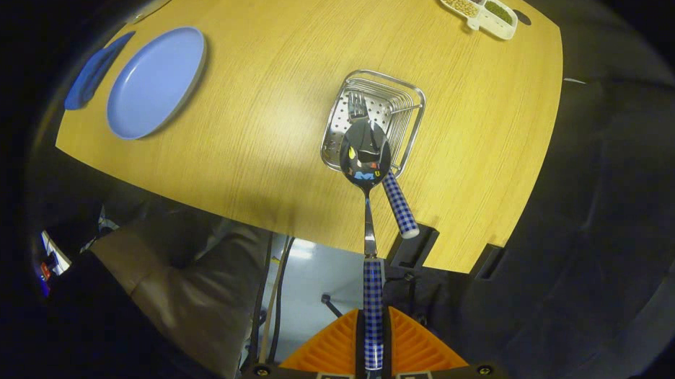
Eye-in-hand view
closer to camera: pixel <338, 109> or pixel <386, 238>?
a) pixel <386, 238>
b) pixel <338, 109>
-> b)
What's the depth of pixel <573, 244> in this frame?
a) 384 mm
b) 617 mm
c) 149 mm
d) 239 mm
-> a)
From where the camera stands, is pixel <462, 59> or pixel <378, 312> closer?
a) pixel <462, 59>
b) pixel <378, 312>
-> b)
I need to know: is pixel <253, 94> over 200 mm from the camera?
a) Yes
b) No
-> a)
How far does pixel <350, 104> lie from the point of view of this shot?
a) 120 mm
b) 252 mm
-> b)
How far is pixel <573, 244> located from pixel <350, 104>?
a) 733 mm
b) 1493 mm
-> a)
